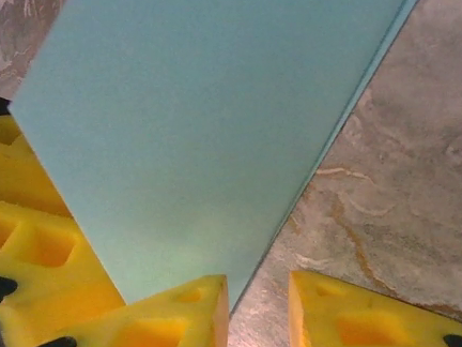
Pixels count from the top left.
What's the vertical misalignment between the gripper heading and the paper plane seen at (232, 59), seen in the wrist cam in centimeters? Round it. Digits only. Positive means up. +5
